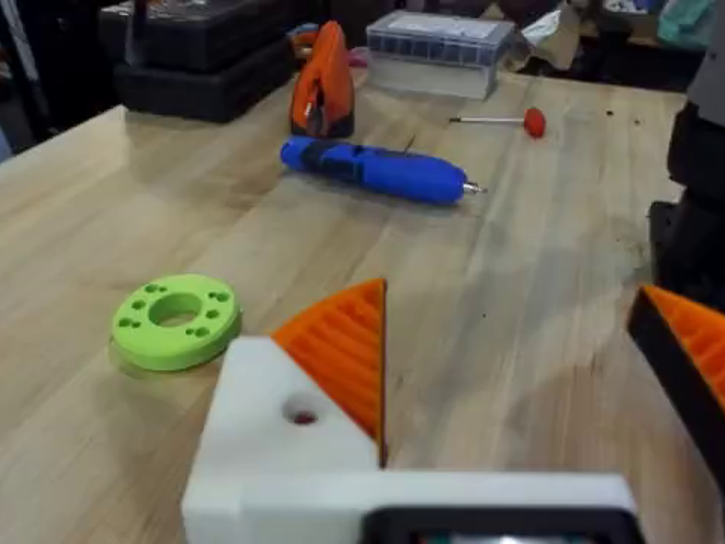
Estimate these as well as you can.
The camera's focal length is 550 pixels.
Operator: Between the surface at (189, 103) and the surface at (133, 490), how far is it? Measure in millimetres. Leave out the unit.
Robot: 547
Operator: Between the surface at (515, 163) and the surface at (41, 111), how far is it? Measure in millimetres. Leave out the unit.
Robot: 2394
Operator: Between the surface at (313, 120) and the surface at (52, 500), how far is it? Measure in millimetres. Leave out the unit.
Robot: 485
